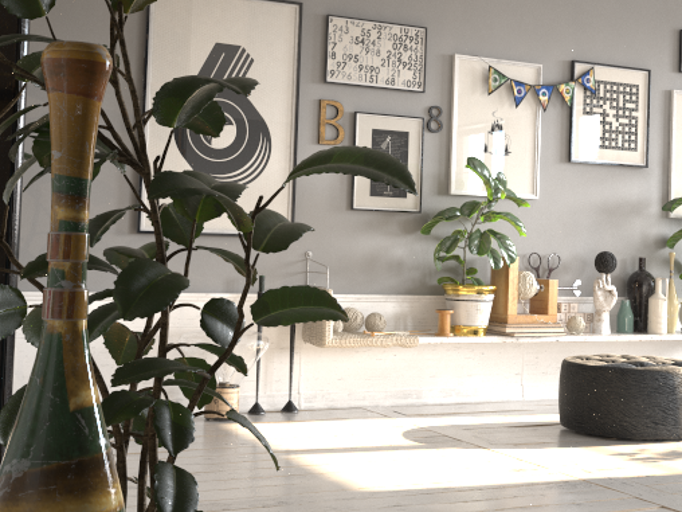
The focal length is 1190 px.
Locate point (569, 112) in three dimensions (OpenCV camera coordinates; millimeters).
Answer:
(1357, -852, 6934)

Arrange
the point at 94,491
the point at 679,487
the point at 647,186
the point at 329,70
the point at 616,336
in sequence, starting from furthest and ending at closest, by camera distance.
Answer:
the point at 647,186 → the point at 616,336 → the point at 329,70 → the point at 679,487 → the point at 94,491

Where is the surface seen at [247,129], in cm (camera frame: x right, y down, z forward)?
(-47, -65, 614)

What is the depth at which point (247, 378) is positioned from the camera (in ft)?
20.3

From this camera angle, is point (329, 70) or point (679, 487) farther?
point (329, 70)

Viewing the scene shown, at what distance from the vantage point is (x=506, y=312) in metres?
6.51

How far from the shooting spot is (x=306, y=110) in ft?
20.6

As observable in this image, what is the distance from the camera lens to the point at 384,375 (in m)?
6.50

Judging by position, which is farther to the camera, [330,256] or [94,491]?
[330,256]

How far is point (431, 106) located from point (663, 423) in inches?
87.6

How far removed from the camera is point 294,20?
6223 mm

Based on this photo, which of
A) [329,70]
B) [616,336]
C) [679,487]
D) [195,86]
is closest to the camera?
[195,86]

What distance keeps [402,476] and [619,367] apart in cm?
143

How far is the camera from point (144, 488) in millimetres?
2314

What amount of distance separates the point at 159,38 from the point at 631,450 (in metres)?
3.01

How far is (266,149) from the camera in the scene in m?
6.18

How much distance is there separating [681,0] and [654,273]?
1.73 m

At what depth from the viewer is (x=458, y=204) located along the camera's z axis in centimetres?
666

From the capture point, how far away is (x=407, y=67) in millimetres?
6490

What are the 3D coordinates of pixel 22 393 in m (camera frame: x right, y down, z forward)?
(-0.60, 0.26, 2.33)

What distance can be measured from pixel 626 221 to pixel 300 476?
134 inches

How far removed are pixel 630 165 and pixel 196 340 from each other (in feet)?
9.69
